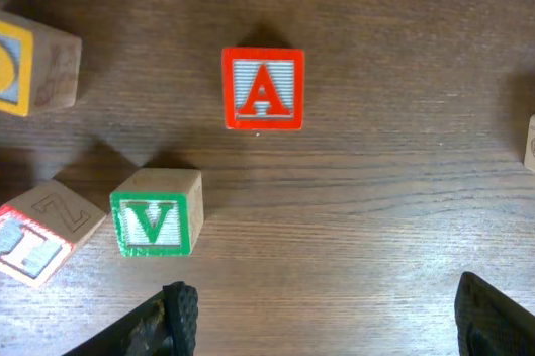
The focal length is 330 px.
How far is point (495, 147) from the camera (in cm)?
17.7
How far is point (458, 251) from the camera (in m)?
0.20
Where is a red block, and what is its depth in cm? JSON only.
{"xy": [264, 71], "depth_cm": 12.1}
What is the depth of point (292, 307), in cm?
19.9
